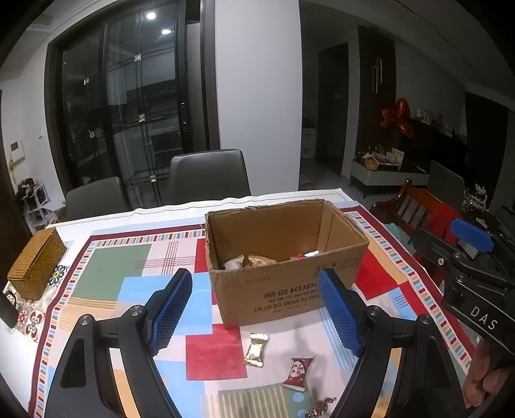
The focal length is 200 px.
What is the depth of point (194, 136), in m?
1.329
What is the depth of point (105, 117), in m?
1.079
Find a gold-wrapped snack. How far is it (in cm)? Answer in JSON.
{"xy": [258, 340], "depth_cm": 28.0}
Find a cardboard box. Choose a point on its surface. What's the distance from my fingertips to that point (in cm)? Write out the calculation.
Where the fingertips would meet: at (254, 270), depth ≈ 13.1 cm
Cardboard box: at (251, 295), depth ≈ 25.5 cm
Ahead = object depth − fingertip depth = 25.5 − 13.1 = 12.4 cm
Right of the fingertips ≈ -0.5 cm
Down from the fingertips ≈ 6.9 cm
Straight-line distance = √(ahead² + right² + down²) = √(12.4² + (-0.5)² + 6.9²) = 14.2 cm
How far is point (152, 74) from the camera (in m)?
0.998
